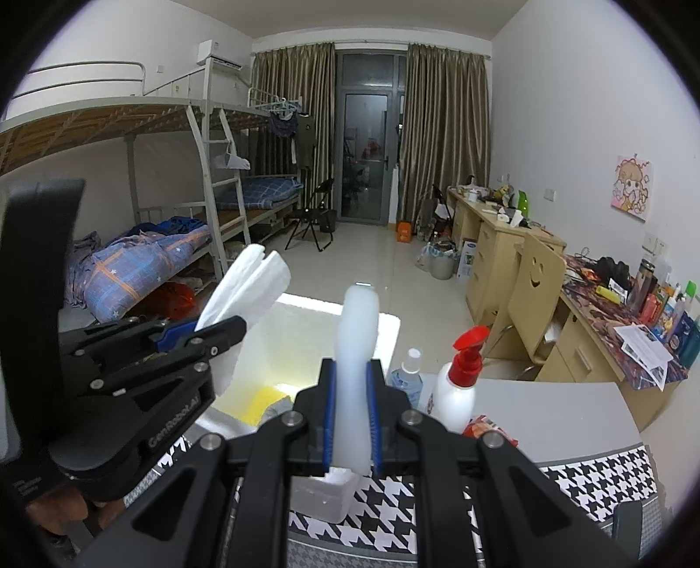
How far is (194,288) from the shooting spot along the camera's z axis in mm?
1848

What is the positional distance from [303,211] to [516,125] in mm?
2560

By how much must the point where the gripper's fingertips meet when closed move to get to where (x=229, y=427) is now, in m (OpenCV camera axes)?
(-0.080, 0.048, 0.018)

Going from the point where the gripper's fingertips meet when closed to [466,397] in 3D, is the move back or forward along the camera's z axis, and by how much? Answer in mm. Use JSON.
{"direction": "forward", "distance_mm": 74}

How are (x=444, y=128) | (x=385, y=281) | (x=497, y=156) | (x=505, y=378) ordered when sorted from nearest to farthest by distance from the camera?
(x=505, y=378) → (x=385, y=281) → (x=497, y=156) → (x=444, y=128)

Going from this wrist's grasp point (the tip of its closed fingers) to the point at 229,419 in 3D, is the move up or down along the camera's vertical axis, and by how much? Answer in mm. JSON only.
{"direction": "down", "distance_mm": 46}

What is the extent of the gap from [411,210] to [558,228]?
2163 millimetres

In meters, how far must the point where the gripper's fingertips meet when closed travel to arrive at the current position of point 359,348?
0.012

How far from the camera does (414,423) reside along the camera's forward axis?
72 millimetres

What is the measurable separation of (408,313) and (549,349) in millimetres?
1161

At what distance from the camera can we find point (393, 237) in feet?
11.101

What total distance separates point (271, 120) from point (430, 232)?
2.242m

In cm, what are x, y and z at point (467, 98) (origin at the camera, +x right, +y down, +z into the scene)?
(151.0, -257.9, 250.1)

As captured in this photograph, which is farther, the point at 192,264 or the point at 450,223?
the point at 450,223

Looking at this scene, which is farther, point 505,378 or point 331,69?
point 331,69

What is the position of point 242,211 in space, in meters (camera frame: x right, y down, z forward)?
(-0.812, -0.646, 1.830)

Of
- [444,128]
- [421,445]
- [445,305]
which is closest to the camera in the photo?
[421,445]

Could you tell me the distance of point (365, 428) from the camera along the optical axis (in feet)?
0.344

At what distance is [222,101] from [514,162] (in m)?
3.521

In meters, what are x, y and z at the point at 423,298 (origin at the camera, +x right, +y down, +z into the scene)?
(0.586, 0.006, 2.099)

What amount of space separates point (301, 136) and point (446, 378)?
10.970 ft

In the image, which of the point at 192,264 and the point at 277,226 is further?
the point at 277,226

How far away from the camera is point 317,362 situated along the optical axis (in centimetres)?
30.2

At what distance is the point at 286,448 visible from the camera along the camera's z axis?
2.62 inches

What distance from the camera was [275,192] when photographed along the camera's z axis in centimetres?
292.1

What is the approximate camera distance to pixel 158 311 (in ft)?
4.879

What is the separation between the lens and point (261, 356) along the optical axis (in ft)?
0.989
